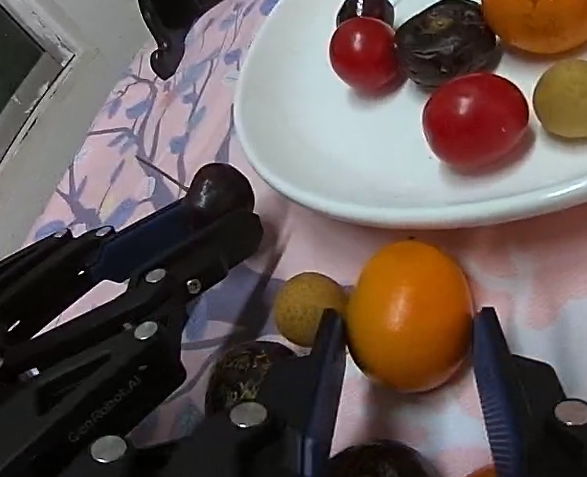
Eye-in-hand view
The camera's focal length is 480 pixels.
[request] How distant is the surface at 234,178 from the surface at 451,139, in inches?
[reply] Approximately 3.4 inches
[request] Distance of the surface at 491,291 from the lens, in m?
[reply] Approximately 0.131 meters
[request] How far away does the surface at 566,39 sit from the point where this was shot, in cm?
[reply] Approximately 13.4 centimeters
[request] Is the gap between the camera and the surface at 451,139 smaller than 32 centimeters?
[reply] Yep
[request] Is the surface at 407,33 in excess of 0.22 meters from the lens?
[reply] Nope
